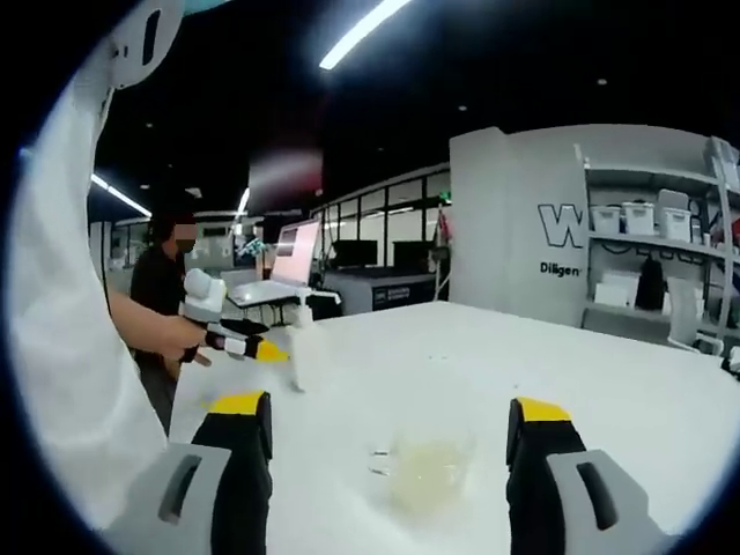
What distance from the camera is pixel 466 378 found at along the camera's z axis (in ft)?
1.59

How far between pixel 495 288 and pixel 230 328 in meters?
2.79

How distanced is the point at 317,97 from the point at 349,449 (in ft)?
3.14

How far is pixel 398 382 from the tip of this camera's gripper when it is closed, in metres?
0.38

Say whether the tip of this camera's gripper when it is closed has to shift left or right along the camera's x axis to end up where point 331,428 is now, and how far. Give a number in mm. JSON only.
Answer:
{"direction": "left", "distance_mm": 90}

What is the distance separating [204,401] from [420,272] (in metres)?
2.84

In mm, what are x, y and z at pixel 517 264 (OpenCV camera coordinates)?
(1530, -265, 2474)

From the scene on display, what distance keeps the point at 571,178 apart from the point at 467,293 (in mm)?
1881

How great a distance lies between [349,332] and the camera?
2.622 ft

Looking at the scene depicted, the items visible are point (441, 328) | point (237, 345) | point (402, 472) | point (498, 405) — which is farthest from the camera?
point (441, 328)

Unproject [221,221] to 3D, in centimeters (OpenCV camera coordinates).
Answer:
(-348.7, -143.4, 433.4)

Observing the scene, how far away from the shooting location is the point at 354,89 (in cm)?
180.5

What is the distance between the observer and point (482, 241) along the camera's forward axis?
2690 millimetres

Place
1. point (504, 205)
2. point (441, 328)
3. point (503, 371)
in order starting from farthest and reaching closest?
point (504, 205)
point (441, 328)
point (503, 371)

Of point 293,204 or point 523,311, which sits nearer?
point 293,204

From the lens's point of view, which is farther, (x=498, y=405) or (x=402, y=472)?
(x=498, y=405)

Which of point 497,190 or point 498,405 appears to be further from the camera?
point 497,190

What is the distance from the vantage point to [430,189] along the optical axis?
3935 mm

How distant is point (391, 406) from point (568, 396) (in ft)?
1.18

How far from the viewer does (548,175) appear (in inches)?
79.90

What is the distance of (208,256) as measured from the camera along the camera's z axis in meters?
4.24

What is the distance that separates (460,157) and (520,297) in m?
1.88

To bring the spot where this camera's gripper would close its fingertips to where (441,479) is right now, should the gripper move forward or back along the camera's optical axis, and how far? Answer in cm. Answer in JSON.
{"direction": "forward", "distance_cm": 9.5}

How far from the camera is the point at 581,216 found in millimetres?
1828

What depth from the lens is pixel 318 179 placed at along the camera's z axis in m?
0.64

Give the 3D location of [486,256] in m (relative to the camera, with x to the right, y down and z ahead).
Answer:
(1.219, -0.370, 2.686)

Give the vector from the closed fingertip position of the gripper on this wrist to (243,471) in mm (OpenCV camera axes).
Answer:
(-53, 0, -78)
